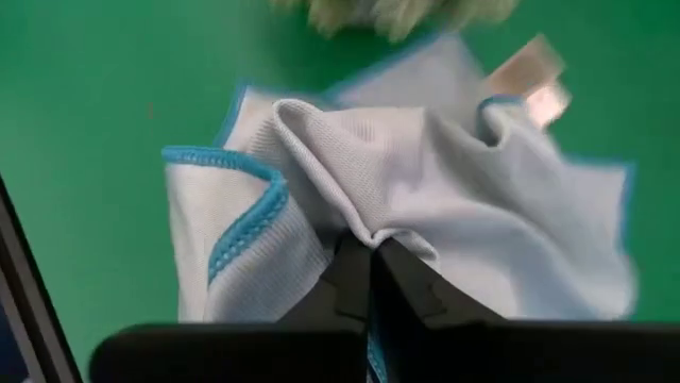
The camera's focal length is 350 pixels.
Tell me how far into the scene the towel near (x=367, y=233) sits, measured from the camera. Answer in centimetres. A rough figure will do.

about 10 centimetres

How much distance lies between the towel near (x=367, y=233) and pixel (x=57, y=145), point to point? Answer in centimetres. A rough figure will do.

about 21 centimetres

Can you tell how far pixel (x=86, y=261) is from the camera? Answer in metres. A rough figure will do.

about 0.20 metres

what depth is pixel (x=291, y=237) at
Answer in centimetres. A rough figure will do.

about 11 centimetres

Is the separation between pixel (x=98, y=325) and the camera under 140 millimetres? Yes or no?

no

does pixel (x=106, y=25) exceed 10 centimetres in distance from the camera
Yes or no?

yes

